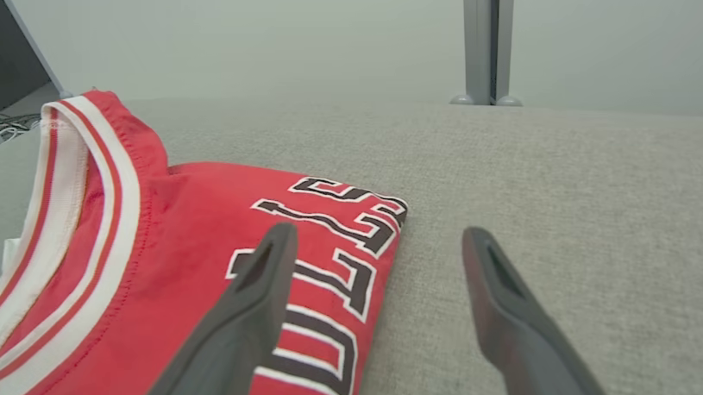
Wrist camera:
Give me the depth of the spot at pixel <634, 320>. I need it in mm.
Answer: 158 millimetres
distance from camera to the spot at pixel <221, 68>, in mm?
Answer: 816 millimetres
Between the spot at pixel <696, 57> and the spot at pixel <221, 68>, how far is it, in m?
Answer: 0.744 metres
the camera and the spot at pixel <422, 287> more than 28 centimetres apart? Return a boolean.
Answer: False
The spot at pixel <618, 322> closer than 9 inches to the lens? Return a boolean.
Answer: True
